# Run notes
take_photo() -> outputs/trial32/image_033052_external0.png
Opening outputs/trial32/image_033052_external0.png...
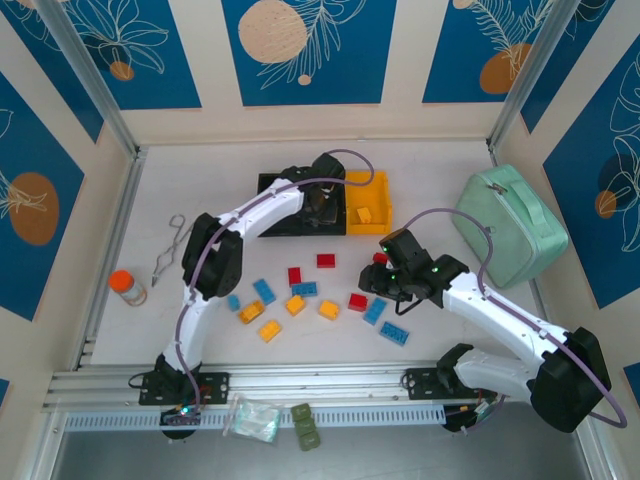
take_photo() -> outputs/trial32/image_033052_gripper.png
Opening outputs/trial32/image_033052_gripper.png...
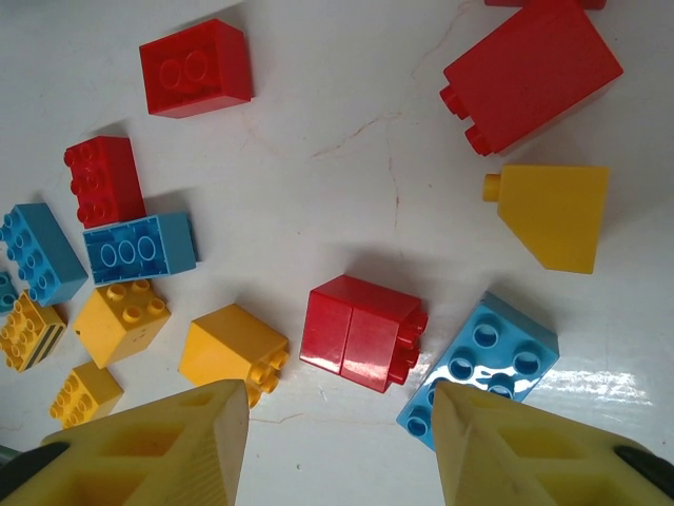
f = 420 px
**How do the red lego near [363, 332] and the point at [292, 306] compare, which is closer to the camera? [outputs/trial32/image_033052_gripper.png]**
the red lego near [363, 332]

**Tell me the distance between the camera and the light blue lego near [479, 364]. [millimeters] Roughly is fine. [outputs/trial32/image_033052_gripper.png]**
roughly 152 mm

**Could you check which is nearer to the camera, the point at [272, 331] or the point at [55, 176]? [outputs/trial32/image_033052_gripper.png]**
the point at [272, 331]

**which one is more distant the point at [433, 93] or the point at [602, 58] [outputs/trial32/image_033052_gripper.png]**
the point at [433, 93]

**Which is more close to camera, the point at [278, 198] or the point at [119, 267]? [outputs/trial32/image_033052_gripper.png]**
the point at [278, 198]

